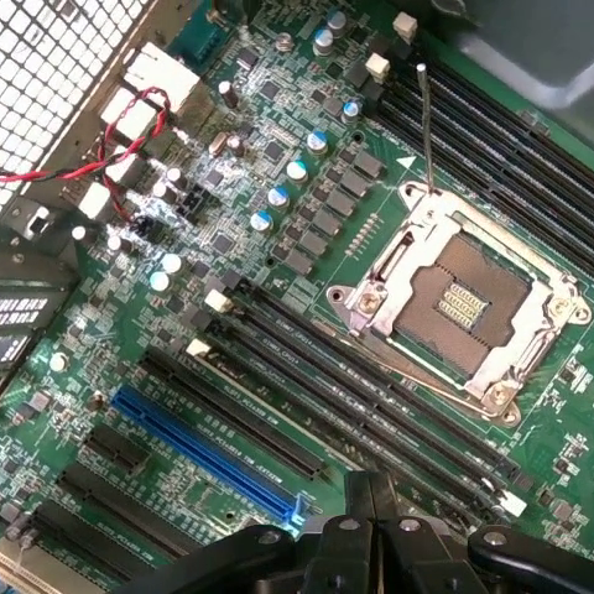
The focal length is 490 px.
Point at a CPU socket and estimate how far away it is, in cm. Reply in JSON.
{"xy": [460, 308], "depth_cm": 21.6}
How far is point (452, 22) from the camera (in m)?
0.205
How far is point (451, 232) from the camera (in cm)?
21.0
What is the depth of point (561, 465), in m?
0.217
